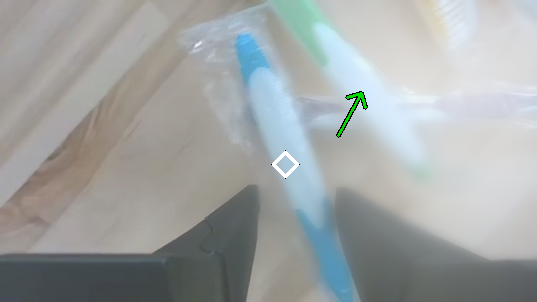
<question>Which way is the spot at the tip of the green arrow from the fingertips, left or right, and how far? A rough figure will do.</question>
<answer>1 in right</answer>
